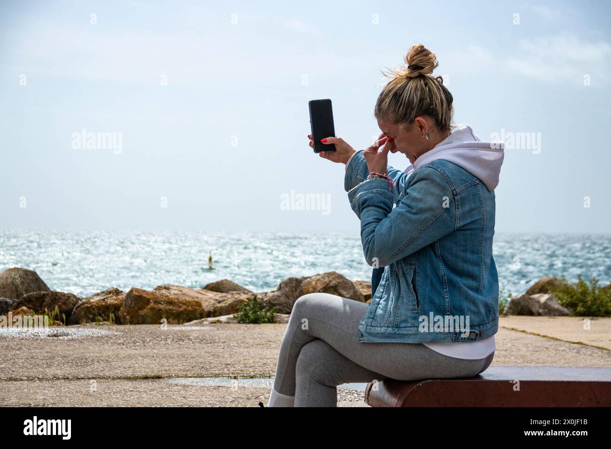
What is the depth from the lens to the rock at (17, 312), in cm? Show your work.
Edge pixels: (7, 319), (31, 311)
Physical size parallel to the image plane ≈ 31.4 cm
Size in pixels = √((31 - 7)² + (319 - 311)²) = 25 px
Focal length ≈ 660 px
Depth = focal length × physical size / size in pixels = 660 × 31.4 / 25 = 829.0 cm
